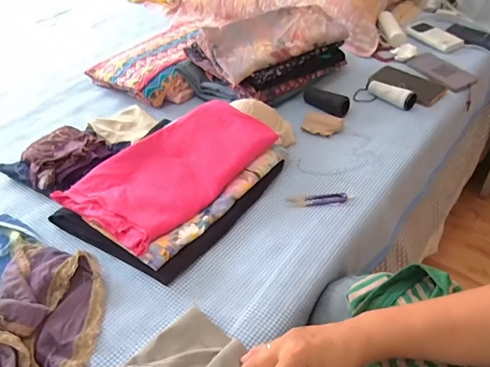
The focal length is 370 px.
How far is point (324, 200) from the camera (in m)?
0.63
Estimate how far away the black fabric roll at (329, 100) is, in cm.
81.2
